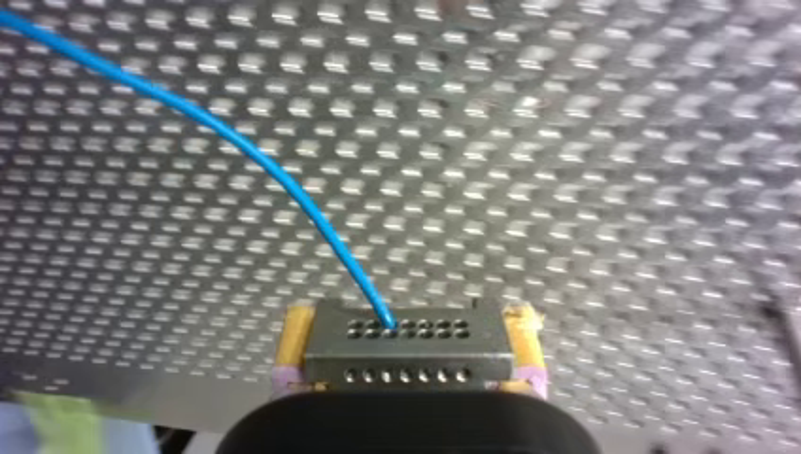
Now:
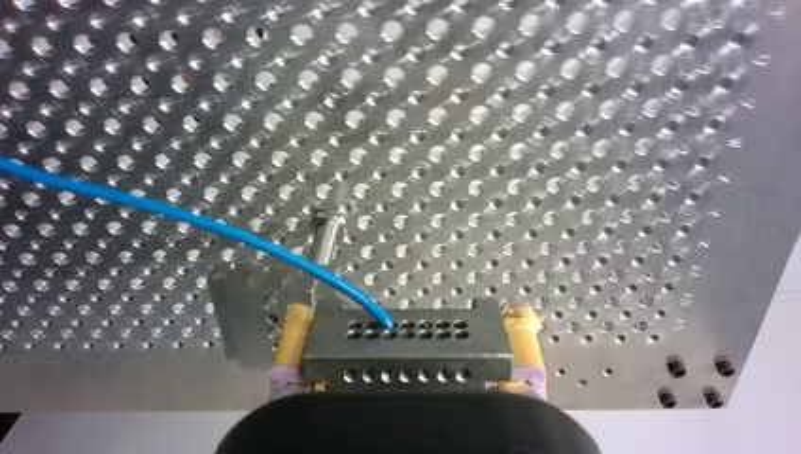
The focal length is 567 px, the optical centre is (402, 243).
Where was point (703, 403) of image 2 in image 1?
out of view
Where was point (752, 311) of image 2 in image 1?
out of view
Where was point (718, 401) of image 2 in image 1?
out of view
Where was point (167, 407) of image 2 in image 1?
out of view
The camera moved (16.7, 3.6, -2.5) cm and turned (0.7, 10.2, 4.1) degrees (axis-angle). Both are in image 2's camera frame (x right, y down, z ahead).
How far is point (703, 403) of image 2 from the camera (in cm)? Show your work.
Match in image 1: out of view, so can't triangulate
Estimated depth: about 38.1 cm
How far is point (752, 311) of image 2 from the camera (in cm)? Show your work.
Match in image 1: out of view, so can't triangulate
Estimated depth: about 33.3 cm
